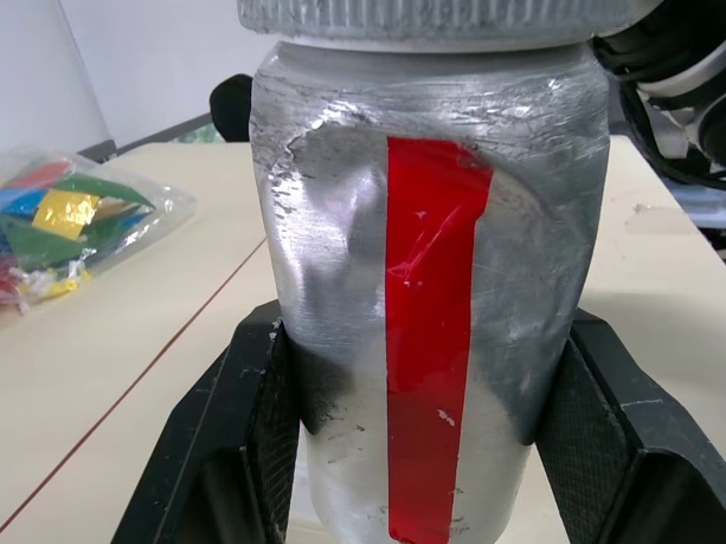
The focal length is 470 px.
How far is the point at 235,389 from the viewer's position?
0.07m

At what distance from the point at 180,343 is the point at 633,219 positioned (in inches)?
14.35

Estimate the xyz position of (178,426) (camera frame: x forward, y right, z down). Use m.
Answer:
(0.062, -0.025, 0.021)

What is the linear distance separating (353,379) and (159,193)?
0.40m

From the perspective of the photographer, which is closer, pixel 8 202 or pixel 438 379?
pixel 438 379

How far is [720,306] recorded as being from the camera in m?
0.28

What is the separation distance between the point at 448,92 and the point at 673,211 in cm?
42.5

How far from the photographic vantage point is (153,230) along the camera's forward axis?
1.341 ft

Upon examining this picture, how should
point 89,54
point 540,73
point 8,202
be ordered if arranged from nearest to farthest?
point 540,73
point 8,202
point 89,54

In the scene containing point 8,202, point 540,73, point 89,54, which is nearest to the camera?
point 540,73

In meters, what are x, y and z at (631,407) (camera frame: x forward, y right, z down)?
(0.060, 0.035, 0.018)

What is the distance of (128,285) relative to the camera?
1.183 feet

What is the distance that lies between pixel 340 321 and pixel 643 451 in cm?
4.1

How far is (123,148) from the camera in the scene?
2.573 feet

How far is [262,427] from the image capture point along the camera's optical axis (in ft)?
0.21

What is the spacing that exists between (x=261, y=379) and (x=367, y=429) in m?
0.02

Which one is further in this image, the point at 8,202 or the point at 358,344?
the point at 8,202

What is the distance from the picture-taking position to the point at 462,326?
0.202 feet

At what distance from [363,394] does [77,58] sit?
34.00 inches

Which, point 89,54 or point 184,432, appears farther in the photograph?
point 89,54

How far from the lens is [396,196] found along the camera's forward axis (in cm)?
5.7

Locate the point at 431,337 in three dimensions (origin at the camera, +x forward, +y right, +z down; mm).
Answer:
(62, 9, 9)

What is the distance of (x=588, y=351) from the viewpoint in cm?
6.9
